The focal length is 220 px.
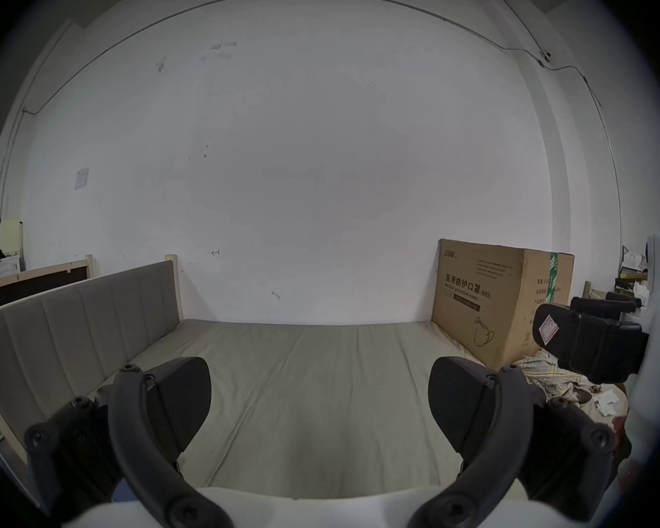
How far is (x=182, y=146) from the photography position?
0.937m

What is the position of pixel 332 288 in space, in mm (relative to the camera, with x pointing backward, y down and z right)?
(-1138, 129, 11)

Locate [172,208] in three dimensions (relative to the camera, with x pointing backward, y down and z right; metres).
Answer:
(-0.986, -0.320, -0.900)

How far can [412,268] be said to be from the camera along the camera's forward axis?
1.164m

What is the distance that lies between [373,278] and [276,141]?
2.970 ft

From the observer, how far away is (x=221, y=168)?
988 millimetres

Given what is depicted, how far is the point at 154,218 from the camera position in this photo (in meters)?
0.979

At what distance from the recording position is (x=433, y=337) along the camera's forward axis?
996 millimetres

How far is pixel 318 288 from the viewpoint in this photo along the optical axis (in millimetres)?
1132

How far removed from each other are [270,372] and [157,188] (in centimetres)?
119.9

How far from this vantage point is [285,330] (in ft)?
3.478

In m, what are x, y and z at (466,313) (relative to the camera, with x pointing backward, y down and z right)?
(-0.906, 0.240, 0.667)

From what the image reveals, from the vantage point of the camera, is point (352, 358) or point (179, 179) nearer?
point (352, 358)

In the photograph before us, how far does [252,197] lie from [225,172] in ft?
0.710

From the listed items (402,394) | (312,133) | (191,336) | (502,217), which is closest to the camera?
(402,394)

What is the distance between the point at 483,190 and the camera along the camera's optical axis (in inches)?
44.22

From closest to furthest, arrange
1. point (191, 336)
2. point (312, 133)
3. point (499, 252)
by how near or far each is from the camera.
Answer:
point (499, 252) → point (191, 336) → point (312, 133)

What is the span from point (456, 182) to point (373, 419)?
1286 millimetres

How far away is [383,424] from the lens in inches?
18.59

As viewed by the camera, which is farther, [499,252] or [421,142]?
[421,142]

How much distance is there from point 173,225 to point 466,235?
68.92 inches

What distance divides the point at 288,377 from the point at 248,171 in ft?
3.233

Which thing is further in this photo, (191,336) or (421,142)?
(421,142)
